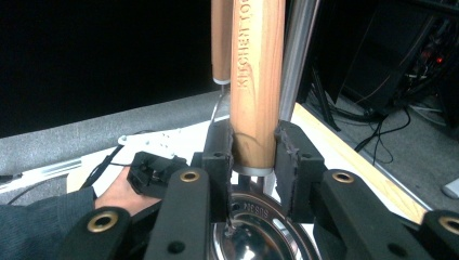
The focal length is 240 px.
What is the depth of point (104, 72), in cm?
114.2
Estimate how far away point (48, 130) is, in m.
1.40
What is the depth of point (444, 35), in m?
1.34
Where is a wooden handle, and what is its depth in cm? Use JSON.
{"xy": [259, 14], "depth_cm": 8.8}
